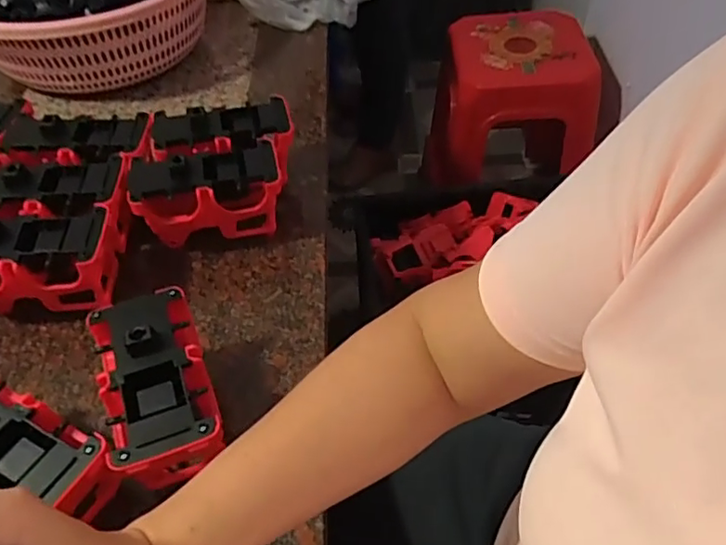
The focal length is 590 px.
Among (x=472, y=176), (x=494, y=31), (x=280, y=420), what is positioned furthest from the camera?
(x=472, y=176)

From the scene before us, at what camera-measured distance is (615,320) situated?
22.4 cm

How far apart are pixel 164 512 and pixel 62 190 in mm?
446

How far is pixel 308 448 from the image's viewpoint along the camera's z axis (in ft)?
1.02

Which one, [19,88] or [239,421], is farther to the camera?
[19,88]

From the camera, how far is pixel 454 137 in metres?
1.38

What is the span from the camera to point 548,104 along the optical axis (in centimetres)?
125.3

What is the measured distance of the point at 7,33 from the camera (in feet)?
2.49

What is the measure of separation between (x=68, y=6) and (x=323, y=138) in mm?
372

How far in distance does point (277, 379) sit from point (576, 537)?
360 mm

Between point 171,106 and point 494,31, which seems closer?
point 171,106

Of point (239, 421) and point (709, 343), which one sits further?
point (239, 421)

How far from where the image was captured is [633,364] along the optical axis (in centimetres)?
21.8

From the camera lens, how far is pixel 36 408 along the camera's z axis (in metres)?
0.44

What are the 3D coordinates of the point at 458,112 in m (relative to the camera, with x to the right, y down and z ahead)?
(0.204, -0.341, 1.278)

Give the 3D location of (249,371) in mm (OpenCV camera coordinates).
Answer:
(-108, 95, 561)

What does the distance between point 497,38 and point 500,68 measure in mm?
104

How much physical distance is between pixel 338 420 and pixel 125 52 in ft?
2.28

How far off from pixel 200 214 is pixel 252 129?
0.383 feet

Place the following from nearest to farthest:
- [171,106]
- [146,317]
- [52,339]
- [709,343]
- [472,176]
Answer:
[709,343] < [146,317] < [52,339] < [171,106] < [472,176]

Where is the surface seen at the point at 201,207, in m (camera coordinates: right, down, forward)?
(-0.166, -0.066, 0.615)

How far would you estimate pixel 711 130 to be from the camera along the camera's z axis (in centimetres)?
20.6

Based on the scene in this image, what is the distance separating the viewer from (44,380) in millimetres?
563
